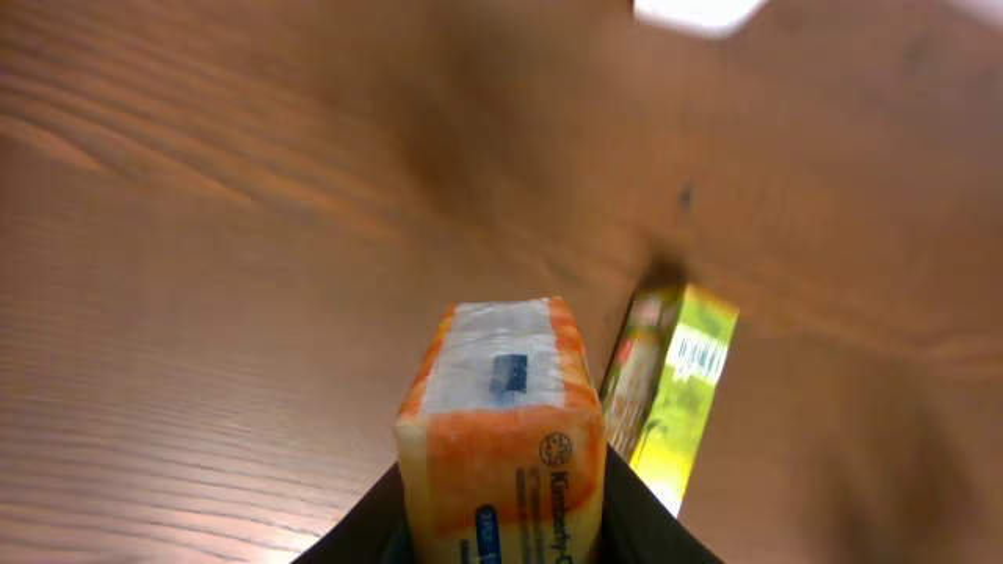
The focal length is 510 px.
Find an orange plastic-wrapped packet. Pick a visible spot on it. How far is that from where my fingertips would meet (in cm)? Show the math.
Where the fingertips would meet: pixel (500, 462), depth ≈ 9.5 cm
Orange plastic-wrapped packet: pixel (499, 436), depth ≈ 6.4 cm
Forward = object depth − fingertip depth = 6.4 − 9.5 = -3.1 cm
Right of the fingertips ≈ 0.0 cm
Down from the fingertips ≈ -1.4 cm
Total distance = √(forward² + right² + down²) = √((-3.1)² + 0.0² + (-1.4)²) = 3.4 cm
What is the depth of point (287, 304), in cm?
27.7
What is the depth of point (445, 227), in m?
0.31
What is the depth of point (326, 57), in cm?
29.4
